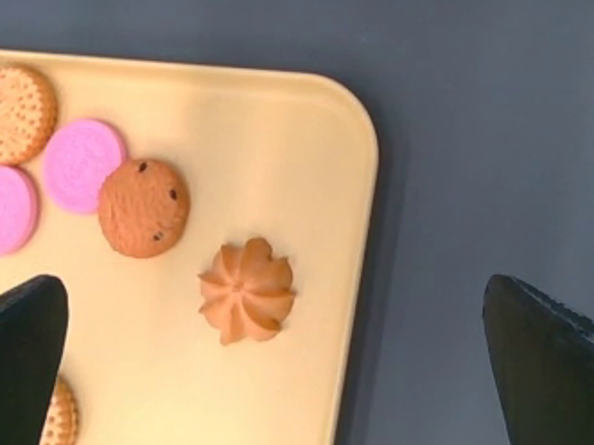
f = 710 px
1. If the items were listed from top to bottom as they appear in the image, would the flower-shaped cookie at pixel [248, 296] come before the brown round cookie at pixel [144, 200]?
A: yes
B: no
B
2. If you numbered the flower-shaped cookie at pixel [248, 296] and the brown round cookie at pixel [144, 200] from right to left, which would get number 1: the flower-shaped cookie at pixel [248, 296] or the brown round cookie at pixel [144, 200]?
A: the flower-shaped cookie
B: the brown round cookie
A
3. Should a gripper that must stay clear of the flower-shaped cookie at pixel [248, 296] avoid moving right from the brown round cookie at pixel [144, 200], as seen by the camera?
A: no
B: yes
B
